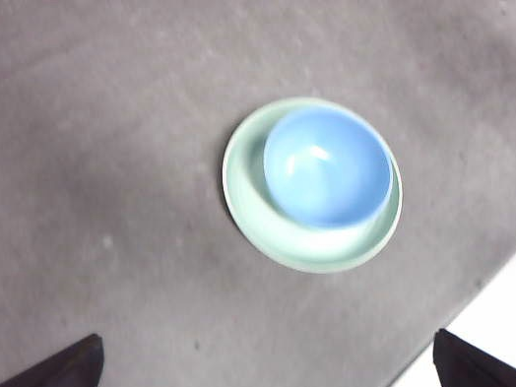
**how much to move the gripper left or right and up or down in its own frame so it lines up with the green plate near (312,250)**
4.4 centimeters right / 11.1 centimeters down

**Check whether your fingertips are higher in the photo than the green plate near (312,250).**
no

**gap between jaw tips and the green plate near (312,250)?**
35.9 centimeters

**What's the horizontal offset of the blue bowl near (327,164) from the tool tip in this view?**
6.4 centimeters right

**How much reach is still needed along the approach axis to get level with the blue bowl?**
40.5 centimeters

